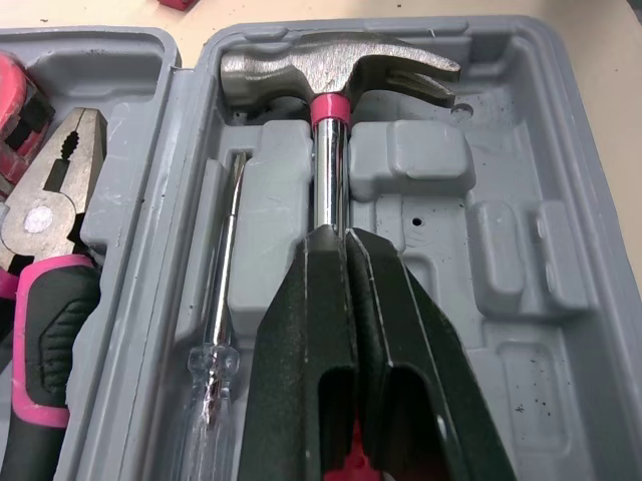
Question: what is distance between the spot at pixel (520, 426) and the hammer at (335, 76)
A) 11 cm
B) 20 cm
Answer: A

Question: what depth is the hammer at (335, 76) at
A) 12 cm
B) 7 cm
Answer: A

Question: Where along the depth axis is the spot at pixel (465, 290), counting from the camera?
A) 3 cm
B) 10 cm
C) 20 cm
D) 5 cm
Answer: B

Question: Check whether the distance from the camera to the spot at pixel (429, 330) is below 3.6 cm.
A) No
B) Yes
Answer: A

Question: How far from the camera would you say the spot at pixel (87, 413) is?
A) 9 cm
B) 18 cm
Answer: A

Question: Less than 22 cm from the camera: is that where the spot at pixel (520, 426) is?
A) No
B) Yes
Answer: B

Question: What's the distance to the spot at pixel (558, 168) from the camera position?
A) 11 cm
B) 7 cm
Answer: A

